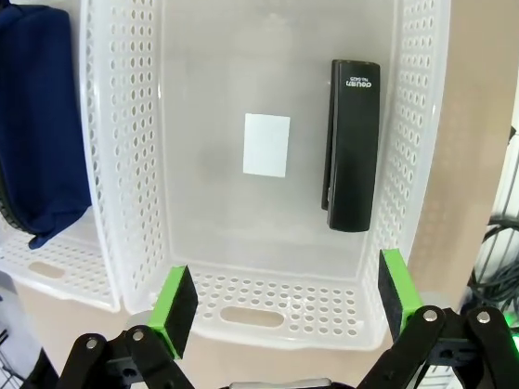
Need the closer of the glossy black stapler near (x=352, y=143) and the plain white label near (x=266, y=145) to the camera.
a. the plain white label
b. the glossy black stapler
b
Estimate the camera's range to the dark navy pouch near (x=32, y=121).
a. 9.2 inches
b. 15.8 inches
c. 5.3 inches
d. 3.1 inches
a
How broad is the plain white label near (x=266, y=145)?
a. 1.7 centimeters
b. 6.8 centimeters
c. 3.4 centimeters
c
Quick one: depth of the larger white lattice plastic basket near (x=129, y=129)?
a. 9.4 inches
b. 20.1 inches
a
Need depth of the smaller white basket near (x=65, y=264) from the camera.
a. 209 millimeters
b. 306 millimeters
b
